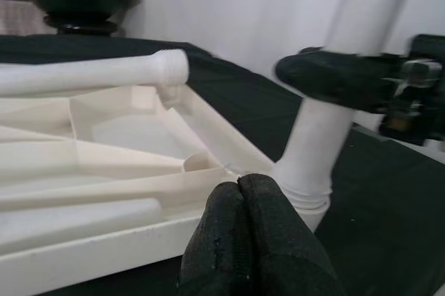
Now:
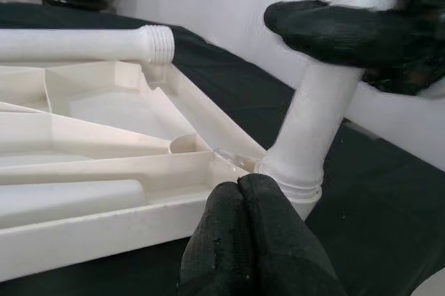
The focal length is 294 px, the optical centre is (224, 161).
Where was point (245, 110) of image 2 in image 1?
[254, 121]
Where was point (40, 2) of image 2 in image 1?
[55, 31]
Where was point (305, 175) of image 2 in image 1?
[311, 184]
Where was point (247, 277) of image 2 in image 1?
on the gripper
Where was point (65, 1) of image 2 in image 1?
[78, 28]
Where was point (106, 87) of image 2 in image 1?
[123, 110]
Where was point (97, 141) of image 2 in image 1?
[120, 163]
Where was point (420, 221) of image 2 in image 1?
[432, 221]
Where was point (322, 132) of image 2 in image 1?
[324, 144]
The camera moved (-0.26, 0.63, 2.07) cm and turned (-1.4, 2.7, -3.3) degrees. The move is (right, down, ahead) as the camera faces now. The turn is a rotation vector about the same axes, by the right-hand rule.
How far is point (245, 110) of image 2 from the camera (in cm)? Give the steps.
Match in image 1: (254, 121)
Lens distortion: small
Without the rotation = (254, 121) rotated by (1.4, -2.7, 3.3) degrees = (243, 115)
Disparity in y = 115 - 110 = 5 px, too small to triangulate
Depth by eye ≈ 48.3 cm
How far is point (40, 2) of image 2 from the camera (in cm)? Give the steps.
Match in image 1: (55, 31)
Lens distortion: small
Without the rotation = (55, 31) rotated by (1.4, -2.7, 3.3) degrees = (42, 8)
Disparity in y = 8 - 2 = 6 px, too small to triangulate
Depth by eye ≈ 106.7 cm
